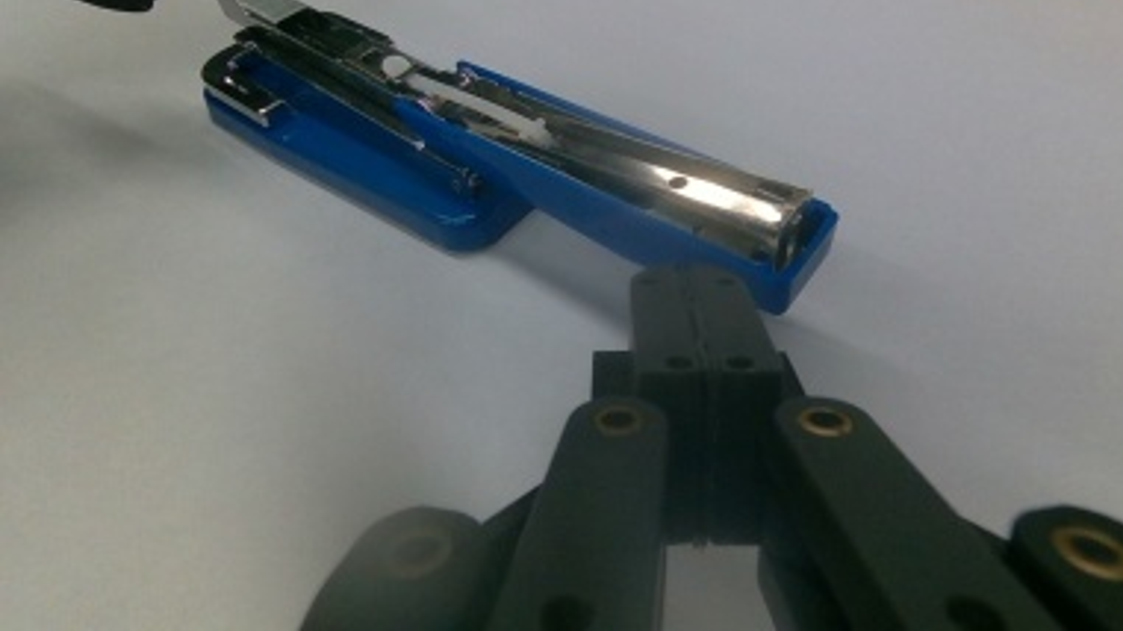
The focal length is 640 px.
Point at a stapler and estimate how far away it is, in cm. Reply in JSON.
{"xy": [452, 148], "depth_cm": 16.6}
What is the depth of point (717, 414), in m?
0.073
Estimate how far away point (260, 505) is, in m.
0.132
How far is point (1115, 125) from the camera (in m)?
0.195
